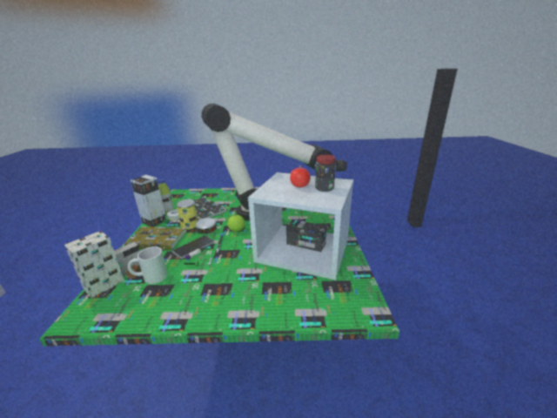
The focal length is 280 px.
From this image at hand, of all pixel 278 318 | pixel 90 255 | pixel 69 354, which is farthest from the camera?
pixel 69 354

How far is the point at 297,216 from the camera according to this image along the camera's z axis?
4.165ft

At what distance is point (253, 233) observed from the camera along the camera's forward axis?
920mm

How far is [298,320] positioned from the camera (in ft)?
2.429

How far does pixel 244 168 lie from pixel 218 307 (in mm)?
590

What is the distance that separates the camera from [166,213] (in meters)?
1.327

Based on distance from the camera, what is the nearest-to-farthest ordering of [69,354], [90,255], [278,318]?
1. [278,318]
2. [90,255]
3. [69,354]

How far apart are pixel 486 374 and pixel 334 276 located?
0.990 meters

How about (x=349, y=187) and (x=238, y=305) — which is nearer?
(x=238, y=305)

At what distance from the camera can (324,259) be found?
948mm

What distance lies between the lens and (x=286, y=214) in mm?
1288

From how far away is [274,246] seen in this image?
102.7 centimetres

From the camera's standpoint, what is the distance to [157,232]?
1.137m

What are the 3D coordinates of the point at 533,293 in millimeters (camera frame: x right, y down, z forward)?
(1523, 508, 1675)

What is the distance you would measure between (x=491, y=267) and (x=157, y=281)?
2096 mm

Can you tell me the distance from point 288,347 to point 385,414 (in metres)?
0.485

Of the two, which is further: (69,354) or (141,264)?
(69,354)

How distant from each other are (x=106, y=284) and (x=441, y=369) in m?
1.426

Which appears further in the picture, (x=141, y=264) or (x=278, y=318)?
(x=141, y=264)

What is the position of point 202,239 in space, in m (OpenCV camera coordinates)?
(-0.299, 0.121, 1.097)

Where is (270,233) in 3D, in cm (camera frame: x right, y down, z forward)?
(-3.1, 9.3, 104.5)

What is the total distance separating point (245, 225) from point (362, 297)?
0.585m

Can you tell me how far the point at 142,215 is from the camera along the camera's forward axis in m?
1.220
